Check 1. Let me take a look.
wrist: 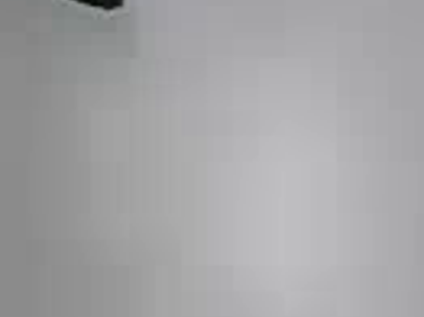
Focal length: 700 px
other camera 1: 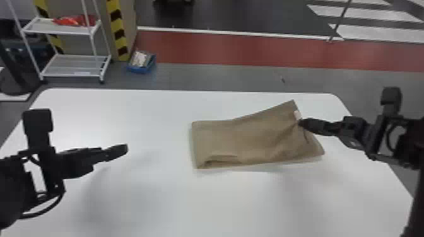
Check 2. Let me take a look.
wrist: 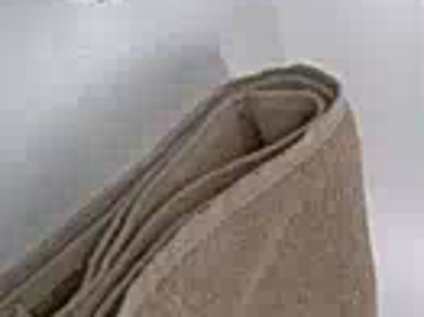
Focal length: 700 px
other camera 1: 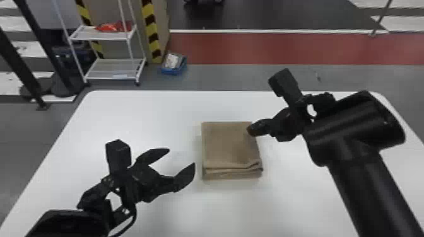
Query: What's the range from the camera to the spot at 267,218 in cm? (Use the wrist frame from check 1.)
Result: Roughly 31.5 centimetres.
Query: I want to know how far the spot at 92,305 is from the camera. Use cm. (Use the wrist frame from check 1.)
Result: Roughly 28.8 centimetres.
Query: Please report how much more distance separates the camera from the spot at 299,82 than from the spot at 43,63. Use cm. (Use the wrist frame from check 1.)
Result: Roughly 5.3 centimetres.
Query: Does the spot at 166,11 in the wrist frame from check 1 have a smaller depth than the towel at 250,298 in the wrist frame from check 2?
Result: Yes.
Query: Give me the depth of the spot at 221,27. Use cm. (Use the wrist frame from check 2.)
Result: Roughly 33.1 centimetres.
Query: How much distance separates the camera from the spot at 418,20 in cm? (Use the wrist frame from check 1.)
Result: Roughly 31.1 centimetres.
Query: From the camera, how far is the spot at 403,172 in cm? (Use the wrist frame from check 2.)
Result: Roughly 53.1 centimetres.
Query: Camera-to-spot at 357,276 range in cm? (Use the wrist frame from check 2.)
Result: Roughly 35.0 centimetres.
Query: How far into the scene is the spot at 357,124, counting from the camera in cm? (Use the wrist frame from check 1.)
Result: Roughly 31.9 centimetres.
